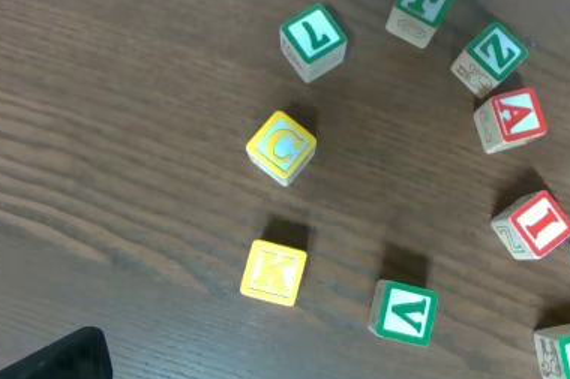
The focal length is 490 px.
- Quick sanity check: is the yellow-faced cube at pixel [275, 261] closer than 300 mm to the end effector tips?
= Yes.
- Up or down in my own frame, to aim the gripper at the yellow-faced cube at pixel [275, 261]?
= Down.
